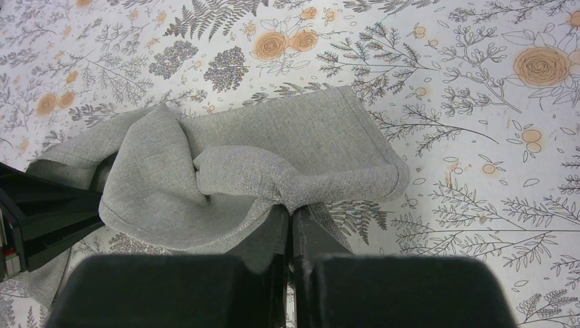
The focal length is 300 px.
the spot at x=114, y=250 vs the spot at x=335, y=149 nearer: the spot at x=335, y=149
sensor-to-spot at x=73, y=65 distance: 44.9 centimetres
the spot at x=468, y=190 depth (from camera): 23.6 centimetres
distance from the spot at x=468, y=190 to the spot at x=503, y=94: 9.1 centimetres
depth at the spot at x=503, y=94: 25.1 centimetres
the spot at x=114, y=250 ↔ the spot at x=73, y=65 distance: 31.2 centimetres
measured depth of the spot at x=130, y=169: 23.8 centimetres
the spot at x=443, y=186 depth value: 24.3 centimetres
